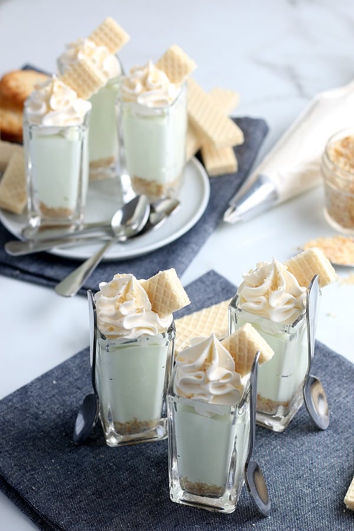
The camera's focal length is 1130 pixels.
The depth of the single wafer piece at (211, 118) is 41.0 inches.
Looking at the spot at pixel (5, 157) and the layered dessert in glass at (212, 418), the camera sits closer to the layered dessert in glass at (212, 418).
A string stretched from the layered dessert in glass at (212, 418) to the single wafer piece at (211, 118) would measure 17.0 inches.
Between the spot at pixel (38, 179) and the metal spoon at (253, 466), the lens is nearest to the metal spoon at (253, 466).
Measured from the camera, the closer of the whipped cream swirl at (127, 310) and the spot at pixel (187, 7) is the whipped cream swirl at (127, 310).
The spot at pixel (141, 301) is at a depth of 28.1 inches.
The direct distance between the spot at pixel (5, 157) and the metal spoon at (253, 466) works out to 17.0 inches.
